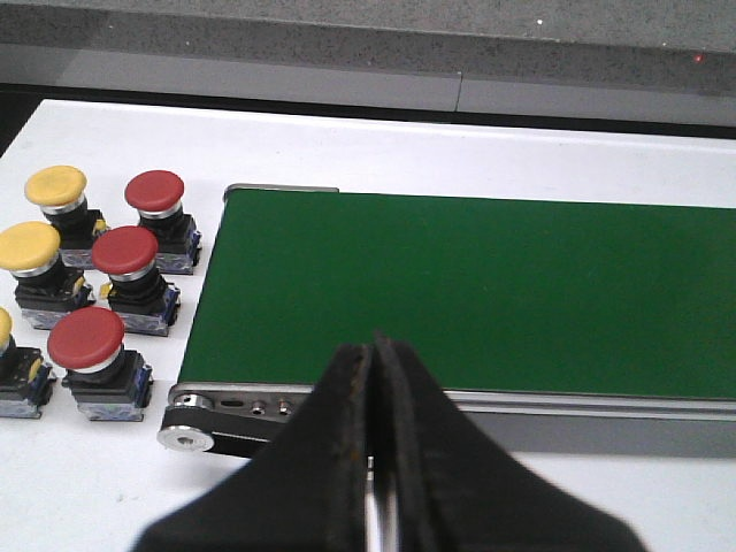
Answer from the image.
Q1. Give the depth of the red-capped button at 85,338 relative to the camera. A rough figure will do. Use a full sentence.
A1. The depth of the red-capped button at 85,338 is 12 in.

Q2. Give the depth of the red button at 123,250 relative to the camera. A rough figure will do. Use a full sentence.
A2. The depth of the red button at 123,250 is 13 in.

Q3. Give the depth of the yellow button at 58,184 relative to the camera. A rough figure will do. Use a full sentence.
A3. The depth of the yellow button at 58,184 is 15 in.

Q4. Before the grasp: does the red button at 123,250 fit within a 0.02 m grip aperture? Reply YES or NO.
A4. NO

